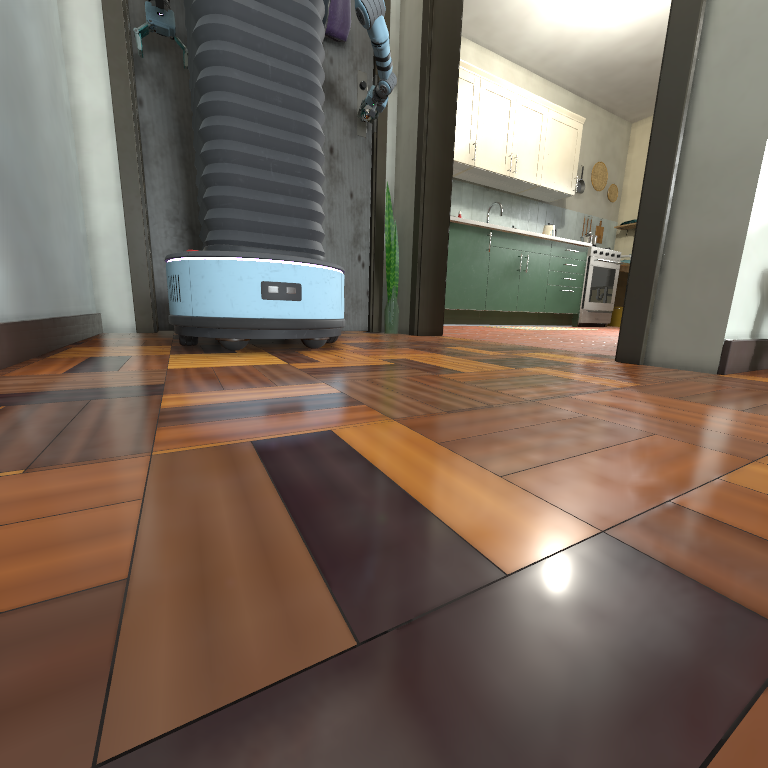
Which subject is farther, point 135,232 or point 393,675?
point 135,232

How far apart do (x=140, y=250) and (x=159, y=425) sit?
4.478ft

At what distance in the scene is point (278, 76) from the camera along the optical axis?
855 millimetres

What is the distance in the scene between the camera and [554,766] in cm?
9.2

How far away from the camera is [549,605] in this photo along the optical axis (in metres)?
0.14

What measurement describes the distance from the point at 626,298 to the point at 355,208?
1.32 m

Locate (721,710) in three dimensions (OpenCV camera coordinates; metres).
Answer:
(0.100, 0.097, 0.106)

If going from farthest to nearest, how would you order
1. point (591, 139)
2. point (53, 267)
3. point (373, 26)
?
1. point (591, 139)
2. point (373, 26)
3. point (53, 267)

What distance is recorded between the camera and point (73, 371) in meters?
0.60

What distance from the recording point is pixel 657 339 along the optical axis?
87.0cm

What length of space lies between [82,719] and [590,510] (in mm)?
237

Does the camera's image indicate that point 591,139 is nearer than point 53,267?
No

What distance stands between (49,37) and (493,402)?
1.63 metres

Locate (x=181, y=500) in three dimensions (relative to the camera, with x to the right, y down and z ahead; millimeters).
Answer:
(-119, 69, 212)

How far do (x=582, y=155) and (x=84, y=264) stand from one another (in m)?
5.40

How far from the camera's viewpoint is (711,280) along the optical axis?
0.78m

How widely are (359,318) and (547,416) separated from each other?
5.127 ft

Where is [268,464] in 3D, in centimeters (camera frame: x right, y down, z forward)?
(-8.5, 5.9, 26.4)

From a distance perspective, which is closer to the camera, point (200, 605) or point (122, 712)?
point (122, 712)

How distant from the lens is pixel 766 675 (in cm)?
11.7

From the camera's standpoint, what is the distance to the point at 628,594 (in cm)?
15.0

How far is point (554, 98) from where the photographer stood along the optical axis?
13.511ft

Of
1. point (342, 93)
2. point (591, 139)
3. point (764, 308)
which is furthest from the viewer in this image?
point (591, 139)
